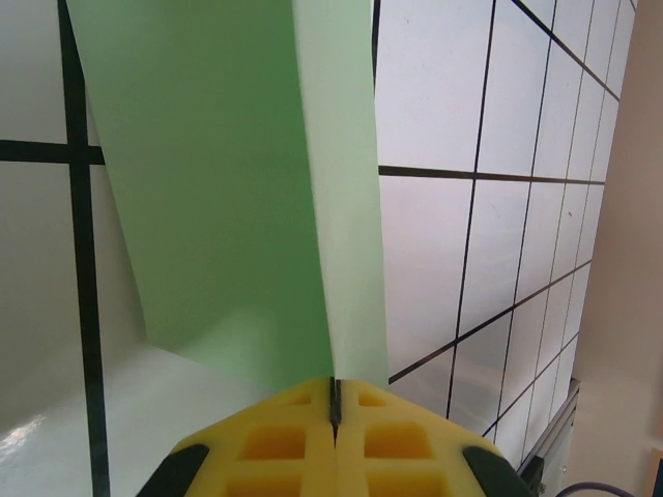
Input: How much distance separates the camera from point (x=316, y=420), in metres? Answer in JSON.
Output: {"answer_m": 0.071}
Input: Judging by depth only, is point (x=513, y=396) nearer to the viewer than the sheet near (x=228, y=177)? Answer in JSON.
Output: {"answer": false}
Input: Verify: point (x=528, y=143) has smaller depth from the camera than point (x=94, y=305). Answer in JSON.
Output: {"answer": false}
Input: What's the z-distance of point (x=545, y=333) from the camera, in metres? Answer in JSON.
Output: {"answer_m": 0.415}
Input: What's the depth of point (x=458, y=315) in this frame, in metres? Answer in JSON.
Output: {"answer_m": 0.247}
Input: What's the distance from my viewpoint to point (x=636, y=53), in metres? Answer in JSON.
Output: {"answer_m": 0.541}
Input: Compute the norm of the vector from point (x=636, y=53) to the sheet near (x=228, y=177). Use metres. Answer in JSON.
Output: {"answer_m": 0.677}
